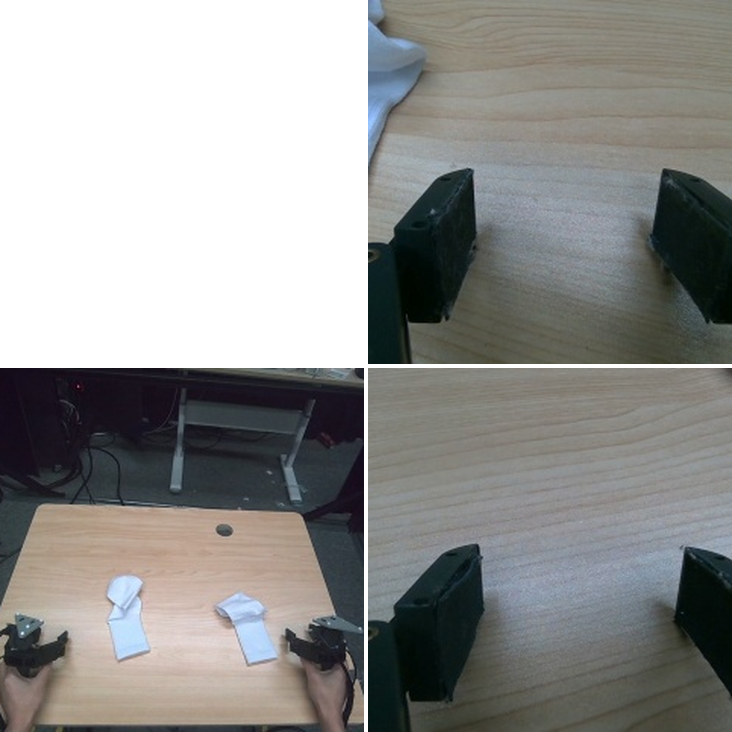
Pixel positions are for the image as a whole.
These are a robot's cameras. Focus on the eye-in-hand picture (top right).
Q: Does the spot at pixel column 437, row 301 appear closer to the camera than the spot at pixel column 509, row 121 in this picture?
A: yep
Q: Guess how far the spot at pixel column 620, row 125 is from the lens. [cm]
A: 12.9
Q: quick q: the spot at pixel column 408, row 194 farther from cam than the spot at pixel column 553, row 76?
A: nope
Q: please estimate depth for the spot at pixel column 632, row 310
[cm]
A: 9.5
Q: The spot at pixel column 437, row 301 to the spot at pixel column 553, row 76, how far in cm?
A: 10.6
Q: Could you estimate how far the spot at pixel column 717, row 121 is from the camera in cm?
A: 12.9
